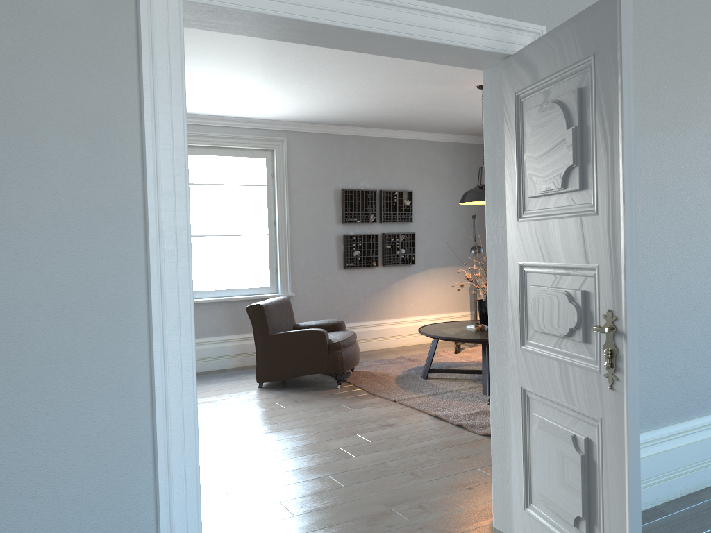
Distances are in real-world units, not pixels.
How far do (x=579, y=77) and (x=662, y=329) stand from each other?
1.55 m

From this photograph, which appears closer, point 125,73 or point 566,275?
point 125,73

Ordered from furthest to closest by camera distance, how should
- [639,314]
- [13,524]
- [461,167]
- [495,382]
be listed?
[461,167] > [639,314] > [495,382] > [13,524]

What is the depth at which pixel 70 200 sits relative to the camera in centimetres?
175

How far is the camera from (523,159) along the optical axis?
8.16ft

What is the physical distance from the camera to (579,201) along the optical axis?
2134 mm

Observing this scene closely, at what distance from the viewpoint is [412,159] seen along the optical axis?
7943mm

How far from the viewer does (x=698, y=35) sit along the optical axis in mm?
3178

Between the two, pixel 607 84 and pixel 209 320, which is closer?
pixel 607 84

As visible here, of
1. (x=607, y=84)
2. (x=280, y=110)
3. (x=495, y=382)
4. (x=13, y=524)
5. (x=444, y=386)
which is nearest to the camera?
(x=13, y=524)

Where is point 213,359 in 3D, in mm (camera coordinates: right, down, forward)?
(-1536, 1046, 6660)

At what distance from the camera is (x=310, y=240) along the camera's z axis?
725cm

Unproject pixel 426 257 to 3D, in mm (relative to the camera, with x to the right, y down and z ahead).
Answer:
(932, -70, 8063)

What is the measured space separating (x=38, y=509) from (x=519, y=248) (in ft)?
6.25

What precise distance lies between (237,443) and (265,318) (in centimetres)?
171

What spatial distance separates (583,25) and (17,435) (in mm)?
2143

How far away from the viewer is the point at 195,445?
1.92 m

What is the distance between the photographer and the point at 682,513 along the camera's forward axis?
289 cm

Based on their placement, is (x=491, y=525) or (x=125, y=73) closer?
(x=125, y=73)

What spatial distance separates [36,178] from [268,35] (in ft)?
3.16

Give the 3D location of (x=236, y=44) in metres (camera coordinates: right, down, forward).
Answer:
(-0.83, -1.53, 4.31)

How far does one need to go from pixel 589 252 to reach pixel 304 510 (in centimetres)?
190

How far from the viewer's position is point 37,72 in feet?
5.59
